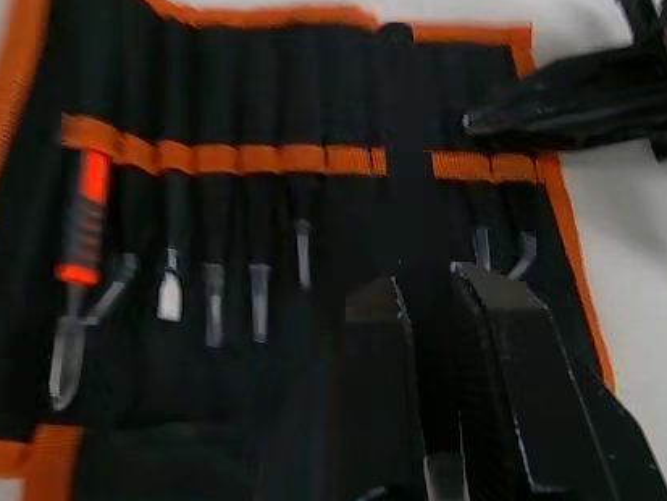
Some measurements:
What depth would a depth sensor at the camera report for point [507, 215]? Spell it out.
Twenty-four centimetres.
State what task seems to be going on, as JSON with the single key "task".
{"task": "picking or placing a tool in a tool roll"}
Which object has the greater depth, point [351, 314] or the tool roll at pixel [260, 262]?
The tool roll at pixel [260, 262].
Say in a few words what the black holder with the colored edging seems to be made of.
Woven fabric
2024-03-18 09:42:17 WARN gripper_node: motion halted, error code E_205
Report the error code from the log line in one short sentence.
The error code is E_205.
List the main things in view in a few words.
Tool roll, small hand tools, black gripper jaws, pale surface
